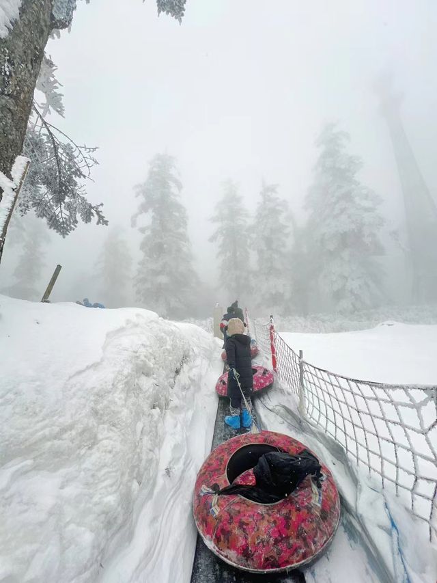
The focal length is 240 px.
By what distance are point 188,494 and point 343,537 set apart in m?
1.72

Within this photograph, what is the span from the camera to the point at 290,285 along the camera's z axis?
2019cm

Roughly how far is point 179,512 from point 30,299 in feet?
97.7

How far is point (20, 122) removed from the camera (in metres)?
2.91

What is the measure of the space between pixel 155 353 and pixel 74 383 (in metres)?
1.66

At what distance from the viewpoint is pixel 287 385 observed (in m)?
5.27

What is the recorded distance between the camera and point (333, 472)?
2.89m

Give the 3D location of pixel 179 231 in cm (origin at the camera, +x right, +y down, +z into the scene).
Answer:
(-323, -494, 1947)

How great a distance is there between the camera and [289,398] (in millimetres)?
4688

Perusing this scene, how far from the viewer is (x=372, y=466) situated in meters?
2.86

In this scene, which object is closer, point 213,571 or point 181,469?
point 213,571

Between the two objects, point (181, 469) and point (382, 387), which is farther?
point (181, 469)

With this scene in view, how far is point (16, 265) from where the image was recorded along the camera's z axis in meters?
27.1

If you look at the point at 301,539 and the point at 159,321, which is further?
the point at 159,321

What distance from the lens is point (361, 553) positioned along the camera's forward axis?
2.20 m

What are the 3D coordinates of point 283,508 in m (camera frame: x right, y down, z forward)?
(0.60, 2.00, 2.18)

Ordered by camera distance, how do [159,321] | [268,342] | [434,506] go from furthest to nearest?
[268,342] > [159,321] > [434,506]

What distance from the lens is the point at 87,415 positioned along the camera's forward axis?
2.43 meters

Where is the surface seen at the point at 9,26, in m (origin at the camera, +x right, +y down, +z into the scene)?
(-2.48, -3.13, 2.81)

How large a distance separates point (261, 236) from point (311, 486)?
19727 mm

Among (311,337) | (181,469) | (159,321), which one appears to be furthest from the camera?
(311,337)

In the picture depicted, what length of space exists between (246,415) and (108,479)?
9.42 ft

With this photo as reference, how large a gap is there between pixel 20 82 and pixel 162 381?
4.48 metres
